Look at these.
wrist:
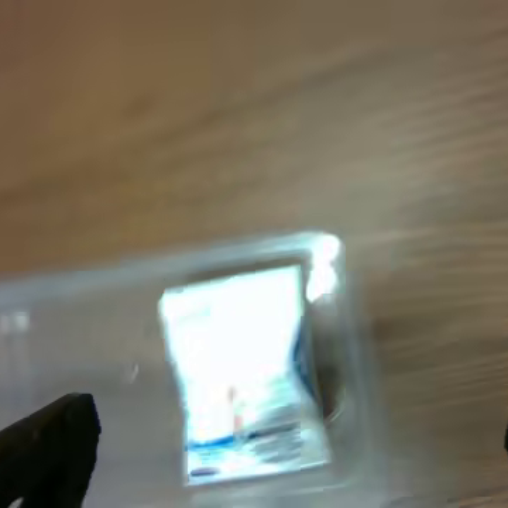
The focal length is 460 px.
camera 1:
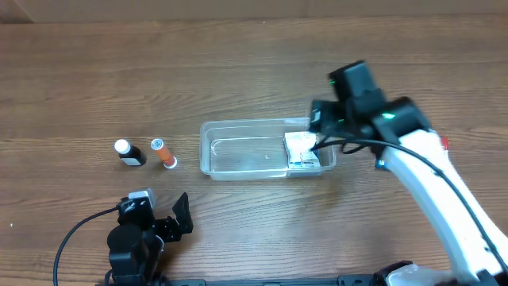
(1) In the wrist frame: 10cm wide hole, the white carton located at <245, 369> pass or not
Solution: yes
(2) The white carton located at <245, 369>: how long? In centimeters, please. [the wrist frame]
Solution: 11.0cm
